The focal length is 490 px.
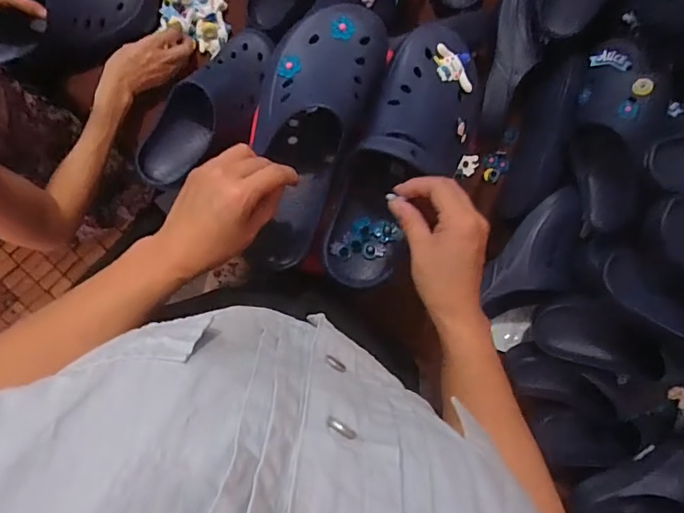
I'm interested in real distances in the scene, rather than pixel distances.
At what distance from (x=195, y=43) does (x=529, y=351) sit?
0.738m

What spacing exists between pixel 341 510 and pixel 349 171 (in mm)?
376

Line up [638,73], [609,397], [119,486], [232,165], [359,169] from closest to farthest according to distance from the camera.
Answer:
[119,486] → [232,165] → [359,169] → [638,73] → [609,397]

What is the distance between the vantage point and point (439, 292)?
411 millimetres

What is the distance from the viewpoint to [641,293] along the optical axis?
63.9 centimetres

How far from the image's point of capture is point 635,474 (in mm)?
793

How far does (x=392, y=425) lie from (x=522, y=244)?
588 mm

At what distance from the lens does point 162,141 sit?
0.741m

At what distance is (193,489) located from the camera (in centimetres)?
17.8

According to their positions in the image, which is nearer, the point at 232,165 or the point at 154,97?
the point at 232,165

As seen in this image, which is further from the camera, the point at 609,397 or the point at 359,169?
the point at 609,397

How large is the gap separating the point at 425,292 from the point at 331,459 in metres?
0.229

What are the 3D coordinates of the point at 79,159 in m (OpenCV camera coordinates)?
(-0.363, -0.135, 0.676)

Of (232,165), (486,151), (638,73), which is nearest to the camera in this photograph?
(232,165)

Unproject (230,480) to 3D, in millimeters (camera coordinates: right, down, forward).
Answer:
(-41, 81, 178)

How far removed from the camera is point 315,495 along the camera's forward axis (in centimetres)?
19.1

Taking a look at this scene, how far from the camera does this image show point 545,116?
78.8 cm

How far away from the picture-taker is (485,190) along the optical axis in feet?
2.800

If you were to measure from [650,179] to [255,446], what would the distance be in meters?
0.631

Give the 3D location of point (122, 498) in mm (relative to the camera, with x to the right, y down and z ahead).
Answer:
(-73, 80, 163)

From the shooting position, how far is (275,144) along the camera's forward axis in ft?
1.817

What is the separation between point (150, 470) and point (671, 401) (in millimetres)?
839
